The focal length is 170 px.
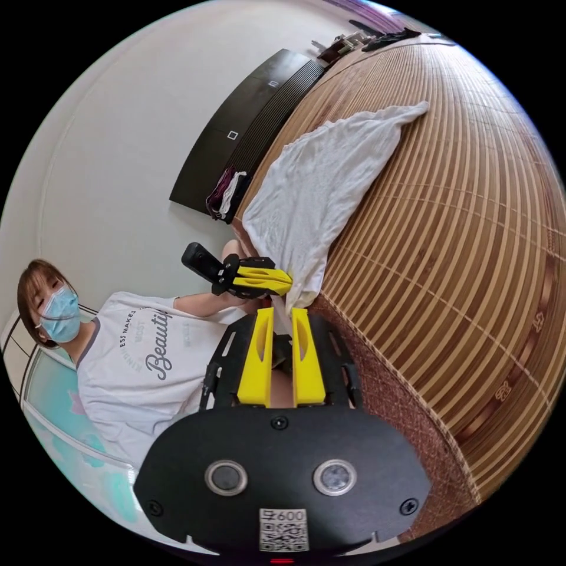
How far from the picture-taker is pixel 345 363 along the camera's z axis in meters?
0.07

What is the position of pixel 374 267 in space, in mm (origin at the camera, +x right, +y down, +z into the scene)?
(97, -24, 159)

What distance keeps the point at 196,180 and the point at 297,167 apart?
52.71 inches

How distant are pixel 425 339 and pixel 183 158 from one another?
196.5 centimetres

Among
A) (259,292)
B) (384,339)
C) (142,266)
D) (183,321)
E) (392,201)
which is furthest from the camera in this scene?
(142,266)

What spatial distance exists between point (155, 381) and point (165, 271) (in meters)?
1.72

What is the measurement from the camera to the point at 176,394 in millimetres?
308

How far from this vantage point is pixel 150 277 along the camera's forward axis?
61.46 inches

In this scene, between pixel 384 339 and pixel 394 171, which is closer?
pixel 384 339

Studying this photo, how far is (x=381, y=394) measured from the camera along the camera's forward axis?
0.351 ft

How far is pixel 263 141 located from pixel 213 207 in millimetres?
864

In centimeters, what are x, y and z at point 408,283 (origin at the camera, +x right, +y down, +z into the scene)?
(11.1, -0.6, 12.1)

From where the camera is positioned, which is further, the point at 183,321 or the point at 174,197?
the point at 174,197

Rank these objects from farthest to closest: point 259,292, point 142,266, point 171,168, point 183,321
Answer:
1. point 142,266
2. point 171,168
3. point 183,321
4. point 259,292

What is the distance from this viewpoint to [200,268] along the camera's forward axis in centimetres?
26.8

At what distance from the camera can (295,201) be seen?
0.35 meters

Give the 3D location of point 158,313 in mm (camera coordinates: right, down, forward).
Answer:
(-410, 80, 460)

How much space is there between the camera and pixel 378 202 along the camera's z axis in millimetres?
173

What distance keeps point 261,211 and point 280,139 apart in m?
0.66

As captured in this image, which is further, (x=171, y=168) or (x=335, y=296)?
(x=171, y=168)

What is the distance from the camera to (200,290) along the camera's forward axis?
70.80 inches

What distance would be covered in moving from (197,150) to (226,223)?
78.6cm

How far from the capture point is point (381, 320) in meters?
0.13
